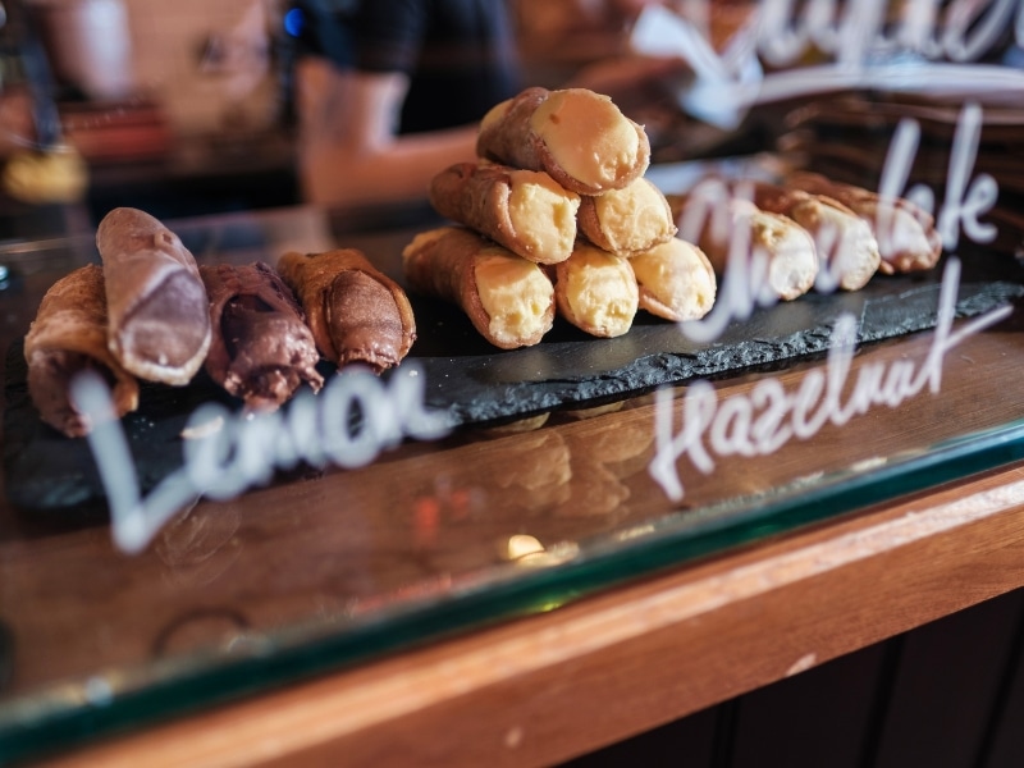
How far does the golden brown pastry at (x=152, y=298) sit from the point at (x=199, y=417)? [cm] Reply in plain English. Answer: It's about 6.1 cm.
Say the depth of the point at (x=199, y=417). [cm] Reply in plain English. Answer: Looks like 53.6 cm.
Distance, the point at (x=700, y=540) to the point at (x=97, y=612)? [cm] Reply in plain English. Answer: About 21.9 cm apart.
How far is the golden brown pastry at (x=152, y=298) from where the picture was taken? [cm] Reply in plain English. Answer: Around 49.9 cm.
Depth of the point at (x=805, y=517) from the viewer? [cm] Reply in plain English. Answer: Depth: 49.0 cm.
Could you estimate how far the point at (x=97, y=612) is from the camera? [cm] Reply in plain English. Answer: Around 43.4 cm.
